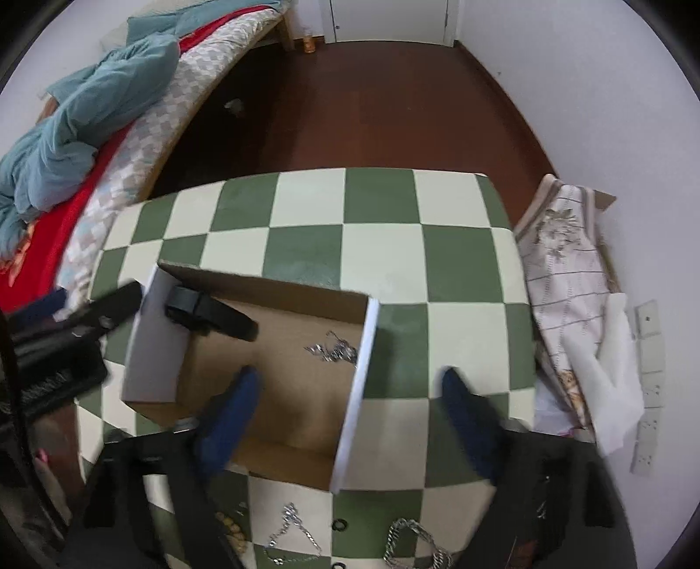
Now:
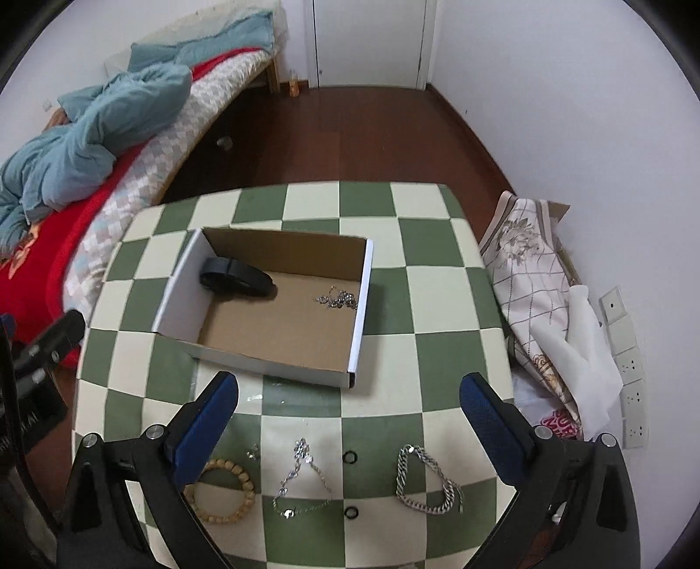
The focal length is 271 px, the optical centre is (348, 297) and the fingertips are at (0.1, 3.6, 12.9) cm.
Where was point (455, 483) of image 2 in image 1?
[446, 551]
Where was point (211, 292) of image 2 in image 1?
[184, 327]
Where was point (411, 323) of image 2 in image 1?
[426, 384]
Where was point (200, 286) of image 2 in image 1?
[169, 322]
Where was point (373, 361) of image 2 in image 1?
[373, 431]
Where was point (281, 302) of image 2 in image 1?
[268, 347]
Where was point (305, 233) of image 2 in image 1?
[291, 283]
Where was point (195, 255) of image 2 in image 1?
[157, 289]
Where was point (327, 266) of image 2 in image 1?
[319, 311]
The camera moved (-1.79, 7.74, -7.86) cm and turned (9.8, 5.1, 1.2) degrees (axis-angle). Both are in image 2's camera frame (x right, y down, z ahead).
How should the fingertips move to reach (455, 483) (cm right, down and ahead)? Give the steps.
Same point in image 1: (446, 551)
Lens distortion: too large to triangulate
Estimated depth ≈ 19.6 cm
Right of the camera ≈ 10.1 cm
Down from the camera ≈ 17.6 cm
Offset = (right, down, depth) - fingertips = (10.1, 17.6, 19.6) - (0.1, 3.6, 12.9) = (10.0, 14.0, 6.7) cm
Would the fingertips close on that exact spot? no
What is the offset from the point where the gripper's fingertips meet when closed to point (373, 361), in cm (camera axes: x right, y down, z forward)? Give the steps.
Same point in image 1: (373, 431)
Lens distortion: too large to triangulate
Estimated depth ≈ 25.5 cm
Right of the camera ≈ 2.4 cm
Down from the camera ≈ 6.2 cm
Offset = (right, down, depth) - fingertips = (2.4, 6.2, 25.5) - (0.1, 3.6, 12.9) = (2.3, 2.6, 12.6) cm
Would the fingertips close on that exact spot? no
